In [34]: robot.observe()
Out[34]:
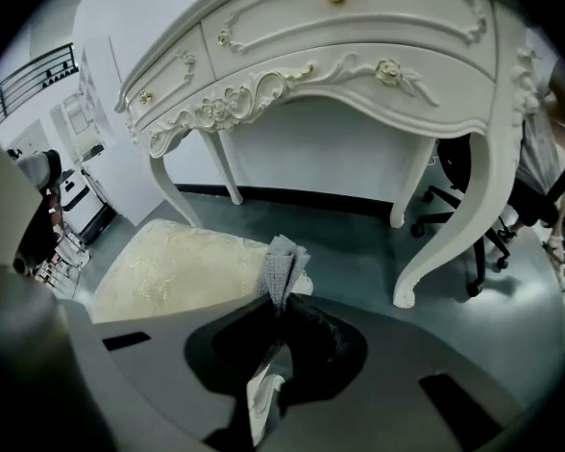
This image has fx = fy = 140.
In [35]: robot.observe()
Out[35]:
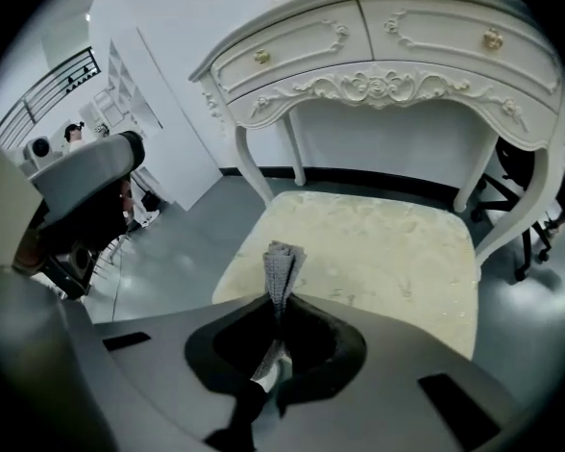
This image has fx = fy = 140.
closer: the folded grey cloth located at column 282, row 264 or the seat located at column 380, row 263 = folded grey cloth
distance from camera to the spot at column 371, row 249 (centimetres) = 16
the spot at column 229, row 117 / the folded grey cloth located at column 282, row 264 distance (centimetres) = 50
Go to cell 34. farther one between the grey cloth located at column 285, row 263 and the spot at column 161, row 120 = spot at column 161, row 120
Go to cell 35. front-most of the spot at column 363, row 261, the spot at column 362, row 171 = spot at column 363, row 261
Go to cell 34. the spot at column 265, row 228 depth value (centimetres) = 80
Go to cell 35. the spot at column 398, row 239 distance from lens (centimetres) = 15
